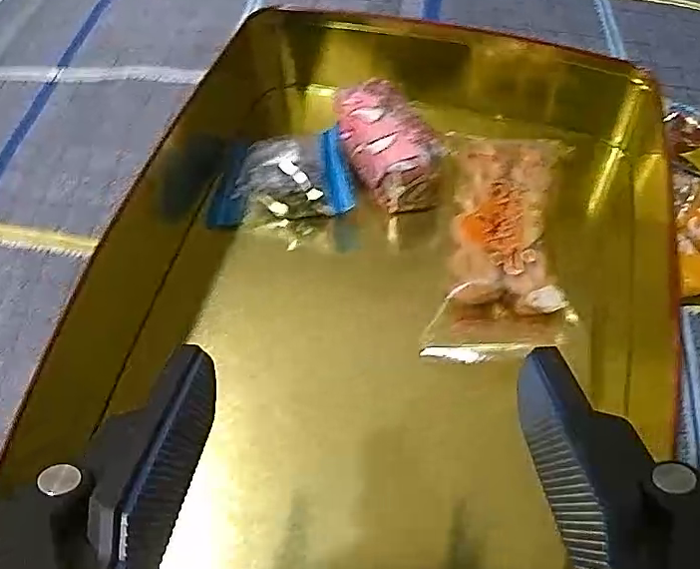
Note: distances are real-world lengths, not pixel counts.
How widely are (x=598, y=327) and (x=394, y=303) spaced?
77 millimetres

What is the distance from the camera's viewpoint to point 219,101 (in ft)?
0.766

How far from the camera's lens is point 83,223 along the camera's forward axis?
25.0 cm

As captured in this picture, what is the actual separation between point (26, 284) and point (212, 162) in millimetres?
96

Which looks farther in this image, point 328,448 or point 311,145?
point 311,145

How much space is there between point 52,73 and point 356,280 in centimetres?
22.1

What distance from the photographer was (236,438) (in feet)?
0.661

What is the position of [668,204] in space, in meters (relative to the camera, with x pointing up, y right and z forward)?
(0.024, 0.104, 0.181)

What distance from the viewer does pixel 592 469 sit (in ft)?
0.273

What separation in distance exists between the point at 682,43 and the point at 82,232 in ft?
1.093

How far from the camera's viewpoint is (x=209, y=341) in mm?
220

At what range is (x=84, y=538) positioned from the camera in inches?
2.96

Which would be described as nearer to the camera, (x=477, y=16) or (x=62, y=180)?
(x=62, y=180)

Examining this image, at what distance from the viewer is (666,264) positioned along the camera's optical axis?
175mm

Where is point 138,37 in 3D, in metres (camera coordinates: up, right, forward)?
(0.138, -0.123, 0.317)

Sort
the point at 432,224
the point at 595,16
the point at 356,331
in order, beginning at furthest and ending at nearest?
the point at 595,16
the point at 432,224
the point at 356,331

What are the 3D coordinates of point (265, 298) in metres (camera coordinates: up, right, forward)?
(-0.006, -0.031, 0.228)

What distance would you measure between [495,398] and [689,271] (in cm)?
8.8

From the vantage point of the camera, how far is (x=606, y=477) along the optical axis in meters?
0.081

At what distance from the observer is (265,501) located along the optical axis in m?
0.190

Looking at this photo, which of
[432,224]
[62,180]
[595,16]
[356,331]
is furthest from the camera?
[595,16]

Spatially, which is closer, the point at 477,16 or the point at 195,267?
the point at 195,267

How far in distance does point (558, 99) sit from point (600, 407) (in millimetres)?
131
